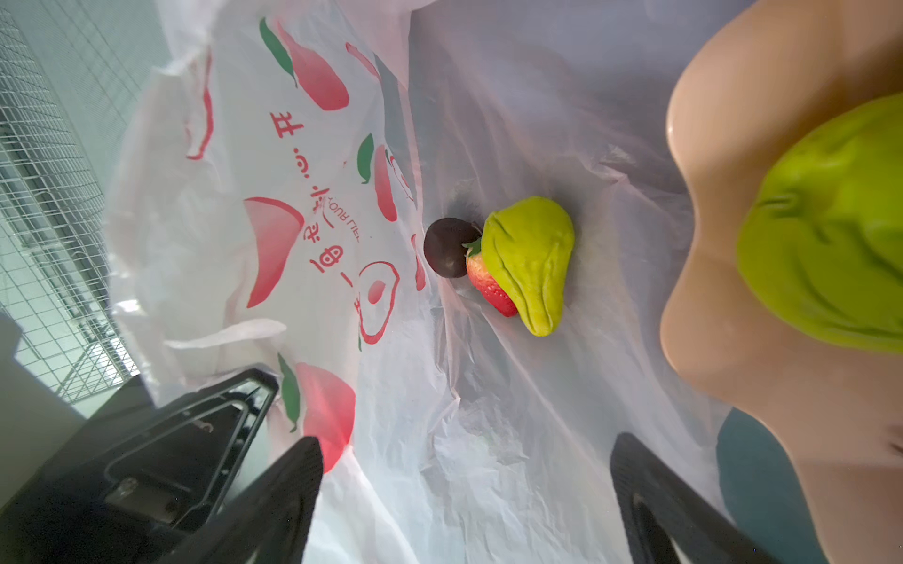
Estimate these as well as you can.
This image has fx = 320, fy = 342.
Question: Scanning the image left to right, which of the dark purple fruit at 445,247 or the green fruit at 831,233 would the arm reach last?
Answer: the green fruit

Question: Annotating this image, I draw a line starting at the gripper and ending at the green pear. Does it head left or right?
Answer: right

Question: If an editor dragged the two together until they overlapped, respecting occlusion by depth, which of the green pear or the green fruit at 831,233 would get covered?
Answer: the green pear

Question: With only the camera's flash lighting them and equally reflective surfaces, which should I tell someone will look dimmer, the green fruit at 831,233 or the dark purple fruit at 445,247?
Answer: the dark purple fruit

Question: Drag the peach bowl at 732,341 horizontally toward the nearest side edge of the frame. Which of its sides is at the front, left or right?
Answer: right

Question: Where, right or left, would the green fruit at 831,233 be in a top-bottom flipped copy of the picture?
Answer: right

